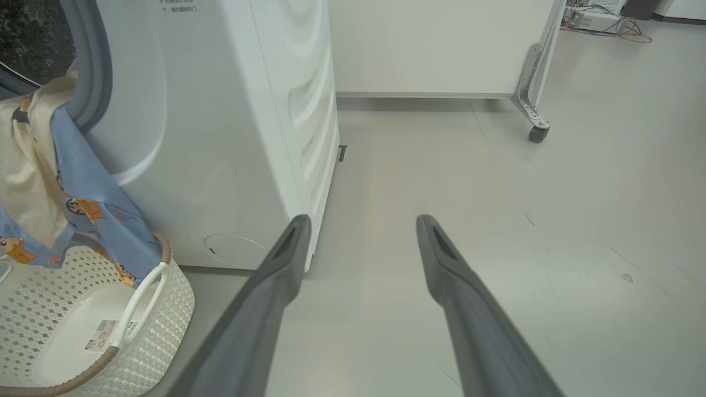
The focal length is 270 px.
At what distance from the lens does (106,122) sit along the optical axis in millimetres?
306

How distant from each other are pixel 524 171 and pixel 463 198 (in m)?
0.212

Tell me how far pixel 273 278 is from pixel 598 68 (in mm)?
1784

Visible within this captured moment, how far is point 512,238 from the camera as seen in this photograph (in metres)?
0.547

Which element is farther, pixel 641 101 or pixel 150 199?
pixel 641 101

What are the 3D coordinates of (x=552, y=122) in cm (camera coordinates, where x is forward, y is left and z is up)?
(86.1, -66.5, 31.1)

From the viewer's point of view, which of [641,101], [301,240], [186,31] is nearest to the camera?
[301,240]

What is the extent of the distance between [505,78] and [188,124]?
0.893 m

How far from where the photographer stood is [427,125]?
2.883 ft

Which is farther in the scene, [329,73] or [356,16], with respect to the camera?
[356,16]

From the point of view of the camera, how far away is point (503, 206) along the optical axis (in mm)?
613

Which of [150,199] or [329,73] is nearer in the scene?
[150,199]

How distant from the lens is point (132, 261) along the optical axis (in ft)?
1.186

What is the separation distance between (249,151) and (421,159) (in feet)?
1.833

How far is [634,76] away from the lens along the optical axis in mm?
1123

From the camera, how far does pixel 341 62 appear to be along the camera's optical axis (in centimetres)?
81.3

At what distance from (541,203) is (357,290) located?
47.8 cm

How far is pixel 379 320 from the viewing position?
1.452 feet

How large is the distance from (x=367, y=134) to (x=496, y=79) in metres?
0.426

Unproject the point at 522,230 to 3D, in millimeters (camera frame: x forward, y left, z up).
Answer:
(562, -364, -26)

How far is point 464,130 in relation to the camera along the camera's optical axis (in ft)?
2.782

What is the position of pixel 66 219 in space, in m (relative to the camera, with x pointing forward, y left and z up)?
(0.335, 0.363, -0.003)

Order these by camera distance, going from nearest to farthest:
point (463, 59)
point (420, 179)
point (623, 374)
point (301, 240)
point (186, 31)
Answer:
point (301, 240) < point (186, 31) < point (623, 374) < point (420, 179) < point (463, 59)
